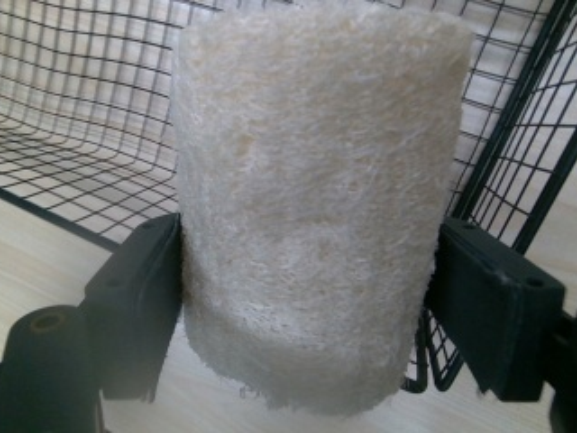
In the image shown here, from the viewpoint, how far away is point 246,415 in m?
0.25

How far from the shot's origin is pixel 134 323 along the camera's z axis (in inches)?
2.60

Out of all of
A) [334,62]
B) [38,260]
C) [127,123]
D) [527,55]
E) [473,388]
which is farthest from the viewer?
[38,260]

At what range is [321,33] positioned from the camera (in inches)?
2.24

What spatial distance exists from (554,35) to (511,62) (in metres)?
0.02

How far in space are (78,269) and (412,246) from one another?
25.3 centimetres

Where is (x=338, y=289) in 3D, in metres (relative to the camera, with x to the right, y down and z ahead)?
(0.009, 0.014, 0.074)

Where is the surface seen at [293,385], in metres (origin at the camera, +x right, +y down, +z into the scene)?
(0.001, 0.035, 0.082)

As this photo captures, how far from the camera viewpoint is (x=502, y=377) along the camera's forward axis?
0.244ft

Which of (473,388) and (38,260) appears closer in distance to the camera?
(473,388)

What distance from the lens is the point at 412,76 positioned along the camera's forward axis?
2.40 inches

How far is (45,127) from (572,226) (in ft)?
0.97

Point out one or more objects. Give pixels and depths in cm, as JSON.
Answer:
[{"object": "loofah-like sponge", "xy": [311, 199], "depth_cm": 6.7}]

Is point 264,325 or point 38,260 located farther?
point 38,260

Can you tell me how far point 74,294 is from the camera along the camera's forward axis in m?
0.27

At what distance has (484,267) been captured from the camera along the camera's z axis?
77 millimetres

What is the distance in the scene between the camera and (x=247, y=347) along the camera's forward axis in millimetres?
81

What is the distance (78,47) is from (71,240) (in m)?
0.12
